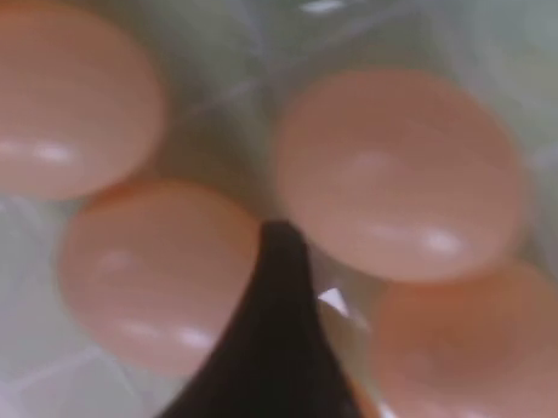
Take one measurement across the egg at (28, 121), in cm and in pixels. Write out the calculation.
Real size ≈ 4.2 cm
Opposite edges: (1, 191), (74, 9)
Apparent size = √((74 − 1)² + (191 − 9)²) = 196 px
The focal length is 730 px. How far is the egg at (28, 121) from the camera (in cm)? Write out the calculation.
Depth = focal length × real size ÷ apparent size = 730 × 4.2 ÷ 196 = 15.6 cm
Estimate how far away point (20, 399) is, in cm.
21.6
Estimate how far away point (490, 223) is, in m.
0.147
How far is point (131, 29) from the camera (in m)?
0.184
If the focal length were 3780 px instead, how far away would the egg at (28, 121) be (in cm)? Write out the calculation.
Depth = focal length × real size ÷ apparent size = 3780 × 4.2 ÷ 196 = 81.0 cm
